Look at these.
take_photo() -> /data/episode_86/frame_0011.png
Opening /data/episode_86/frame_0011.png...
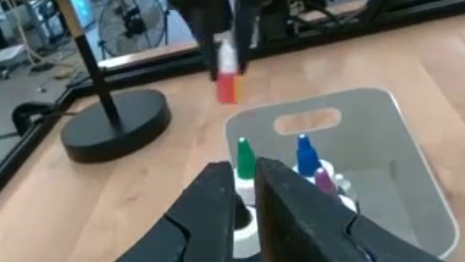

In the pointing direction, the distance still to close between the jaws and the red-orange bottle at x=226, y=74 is 0.232m.
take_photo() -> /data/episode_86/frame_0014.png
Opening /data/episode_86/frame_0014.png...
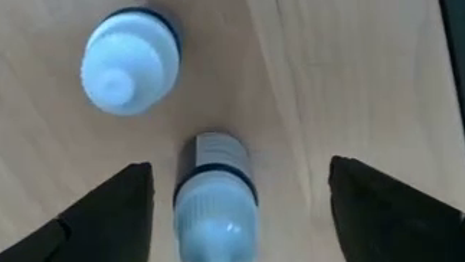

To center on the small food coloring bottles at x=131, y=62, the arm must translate left.
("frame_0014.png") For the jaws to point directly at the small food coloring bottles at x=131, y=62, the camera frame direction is up.
